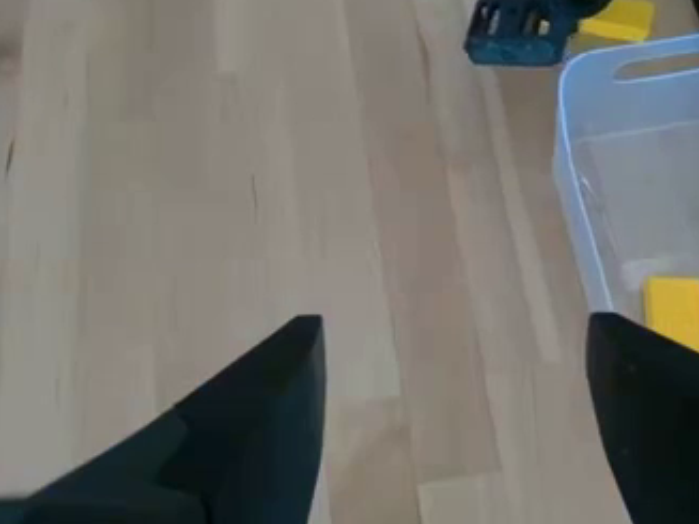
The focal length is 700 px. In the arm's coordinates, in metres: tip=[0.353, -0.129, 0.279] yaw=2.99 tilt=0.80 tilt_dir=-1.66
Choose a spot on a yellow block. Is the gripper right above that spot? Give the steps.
Yellow block: at (672, 294)
Where the gripper would land: (449, 500)
Error right in the picture ≈ 0.127 m
Error up in the picture ≈ 0.105 m
Picture right, in the arm's axes = (cos(yaw), sin(yaw)) = (cos(2.99), sin(2.99)) = (-0.989, 0.151)
Picture up, in the arm's axes = (-sin(yaw), cos(yaw)) = (-0.151, -0.989)
Move = error right * picture right + error up * picture up = 0.127 * (-0.989, 0.151) + 0.105 * (-0.151, -0.989) = (-0.141, -0.085) m
Target = tip + move = (0.353, -0.129) + (-0.141, -0.085) = (0.212, -0.214) m
Distance to move = sqrt((-0.141)^2 + (-0.085)^2) = 0.165 m
Lined up (within 0.02 m)? 0.165 >= 0.02, so no
